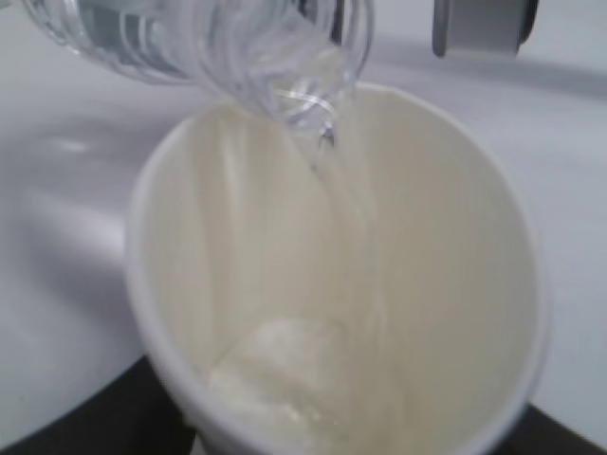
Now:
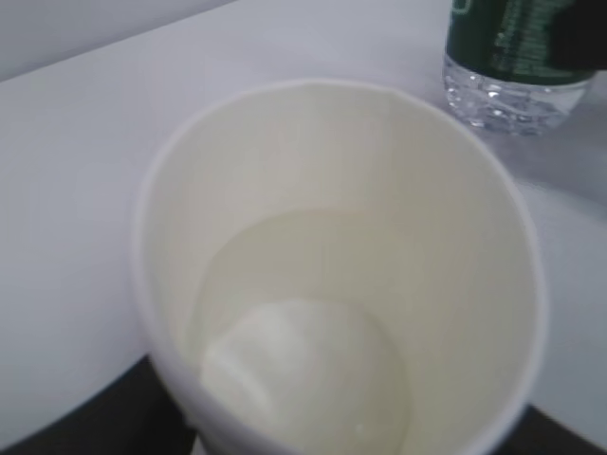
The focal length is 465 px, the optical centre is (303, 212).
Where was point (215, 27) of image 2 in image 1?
out of view
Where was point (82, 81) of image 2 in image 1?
out of view
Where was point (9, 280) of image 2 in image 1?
out of view
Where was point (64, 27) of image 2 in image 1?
out of view
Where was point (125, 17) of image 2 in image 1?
out of view
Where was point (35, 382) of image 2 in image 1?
out of view
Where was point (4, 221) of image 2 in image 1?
out of view
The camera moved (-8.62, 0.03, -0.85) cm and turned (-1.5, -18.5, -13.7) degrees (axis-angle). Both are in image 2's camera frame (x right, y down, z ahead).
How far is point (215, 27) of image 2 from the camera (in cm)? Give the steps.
In image 1: out of view, so can't triangulate
Depth by eye ~ 38.2 cm
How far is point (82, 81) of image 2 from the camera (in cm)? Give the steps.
In image 1: out of view, so can't triangulate
Depth by eye ~ 31.5 cm
